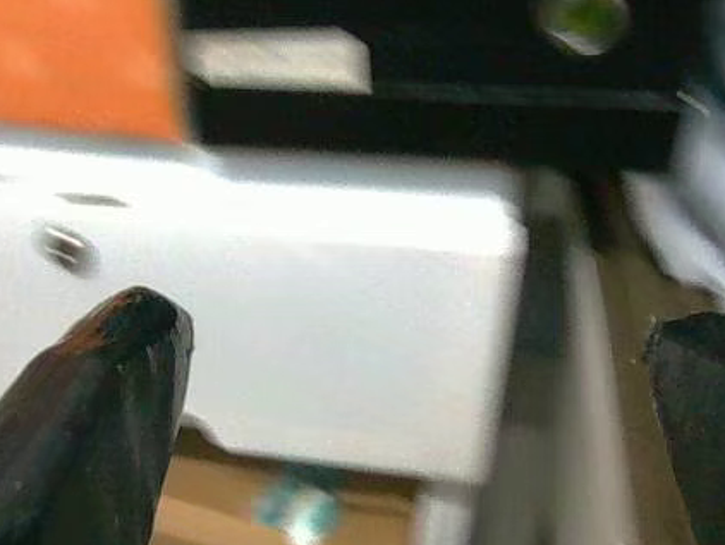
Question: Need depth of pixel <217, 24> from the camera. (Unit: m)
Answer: 0.289

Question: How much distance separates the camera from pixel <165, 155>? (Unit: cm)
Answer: 33.8

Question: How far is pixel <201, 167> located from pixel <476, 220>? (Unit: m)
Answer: 0.134

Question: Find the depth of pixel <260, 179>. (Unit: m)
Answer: 0.327

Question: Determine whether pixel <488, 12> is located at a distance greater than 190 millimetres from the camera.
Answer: yes

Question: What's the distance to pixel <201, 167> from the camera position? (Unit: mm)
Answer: 336

